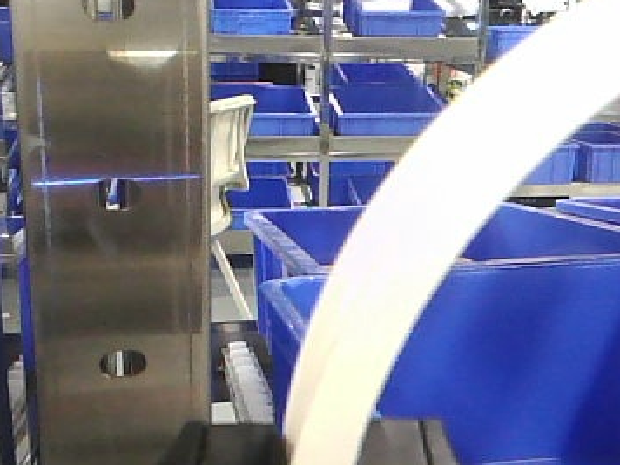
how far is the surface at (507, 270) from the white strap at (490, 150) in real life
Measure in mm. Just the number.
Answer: 600
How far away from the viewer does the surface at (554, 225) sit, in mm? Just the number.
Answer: 946
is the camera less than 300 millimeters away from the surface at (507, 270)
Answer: No
